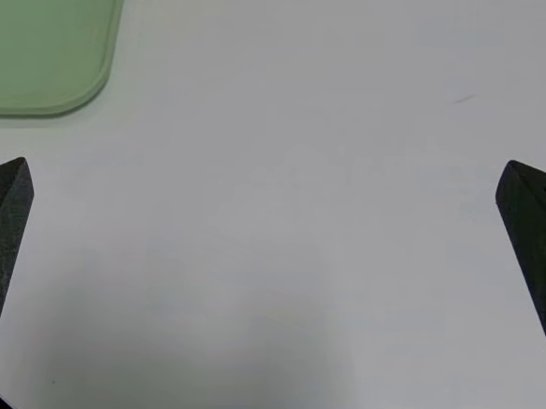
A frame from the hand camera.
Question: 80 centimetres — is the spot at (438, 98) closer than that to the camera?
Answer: Yes

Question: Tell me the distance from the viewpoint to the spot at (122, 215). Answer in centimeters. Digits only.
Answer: 30.2

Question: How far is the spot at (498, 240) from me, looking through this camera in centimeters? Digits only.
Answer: 30.1

